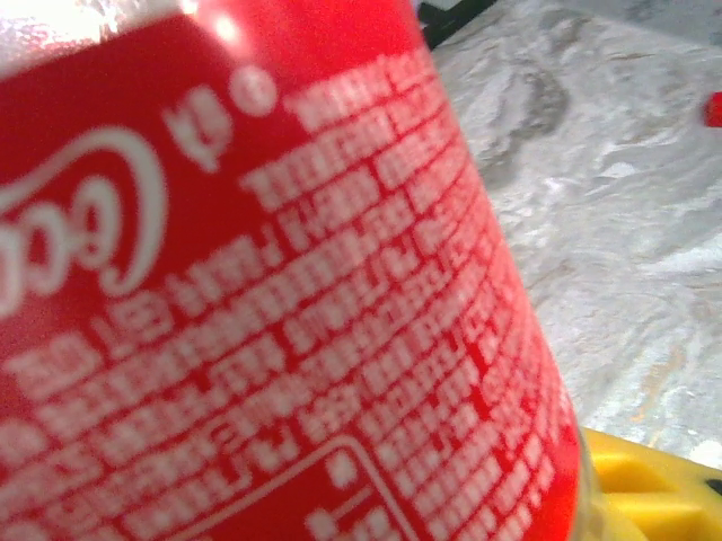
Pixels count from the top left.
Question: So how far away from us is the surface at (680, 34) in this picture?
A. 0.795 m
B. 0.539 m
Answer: B. 0.539 m

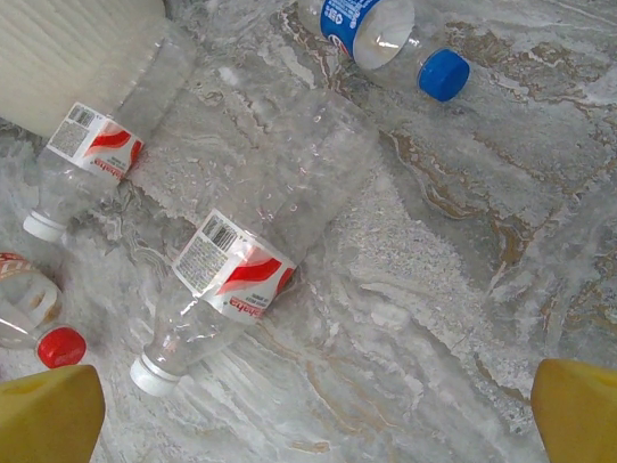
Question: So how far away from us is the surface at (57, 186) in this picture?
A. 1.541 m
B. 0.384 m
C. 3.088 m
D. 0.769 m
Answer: B. 0.384 m

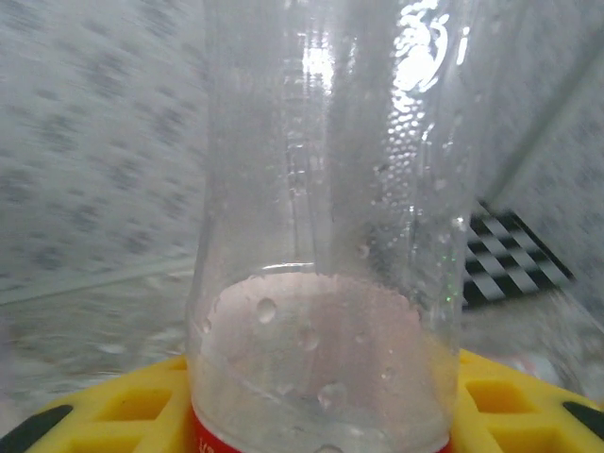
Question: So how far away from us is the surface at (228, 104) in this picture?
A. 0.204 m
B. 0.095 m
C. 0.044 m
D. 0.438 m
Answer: D. 0.438 m

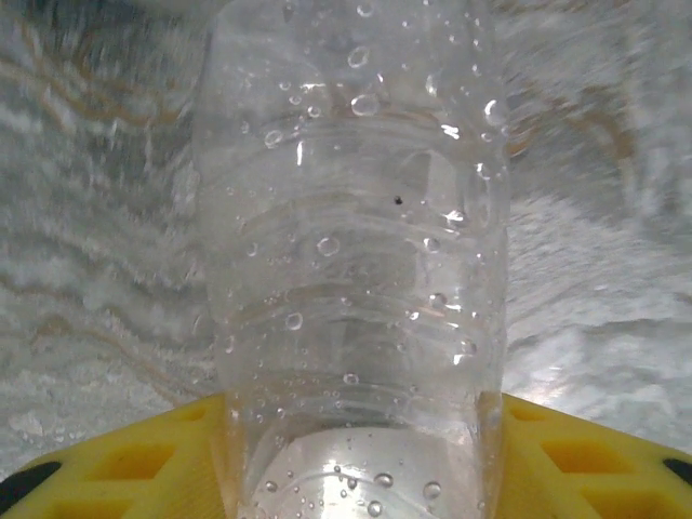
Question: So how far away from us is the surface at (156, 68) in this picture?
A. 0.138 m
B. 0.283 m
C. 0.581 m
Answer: A. 0.138 m

